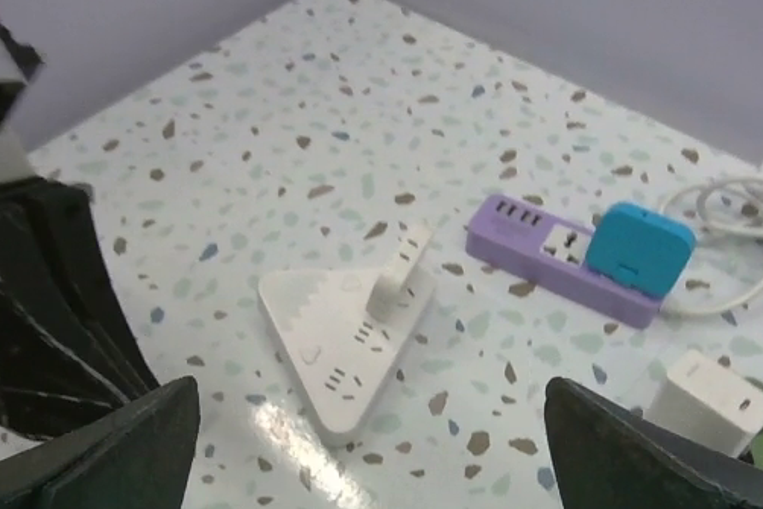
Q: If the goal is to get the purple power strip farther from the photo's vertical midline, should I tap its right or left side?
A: left
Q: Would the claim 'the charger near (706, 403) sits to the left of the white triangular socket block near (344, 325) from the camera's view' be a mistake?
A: yes
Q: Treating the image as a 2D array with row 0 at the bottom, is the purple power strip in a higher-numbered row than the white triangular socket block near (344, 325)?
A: yes
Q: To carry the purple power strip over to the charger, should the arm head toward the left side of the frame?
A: no
